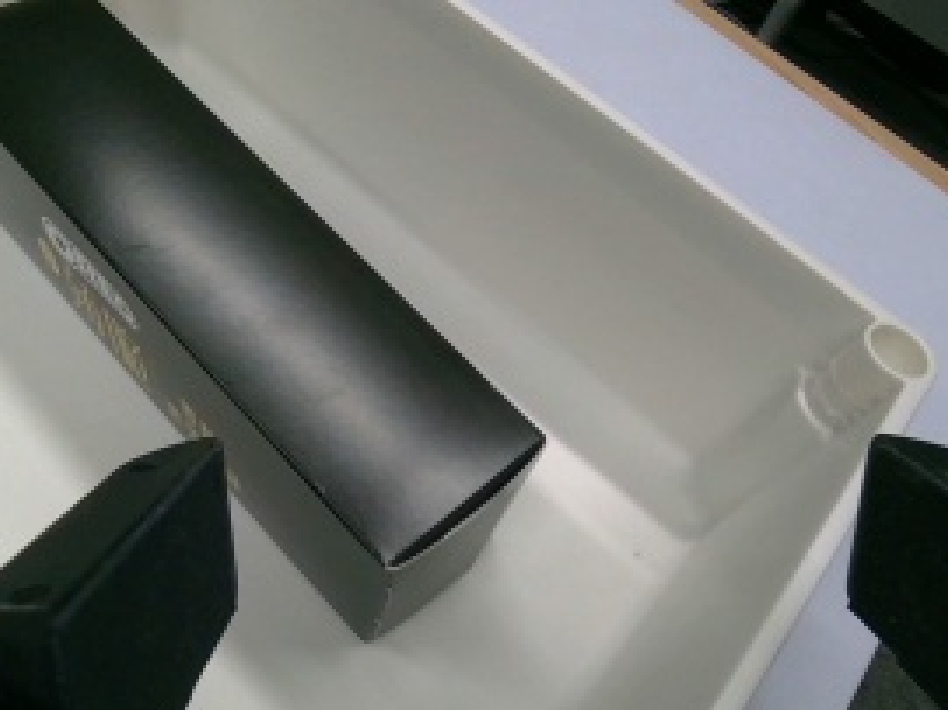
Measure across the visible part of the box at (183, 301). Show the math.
True size ~ 6.3 cm
Edges: (124, 361), (292, 193)
Apparent size = sqrt((292 - 124)**2 + (361 - 193)**2) = 238 px
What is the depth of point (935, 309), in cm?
33.0
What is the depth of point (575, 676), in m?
0.202
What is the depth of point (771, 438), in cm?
21.1
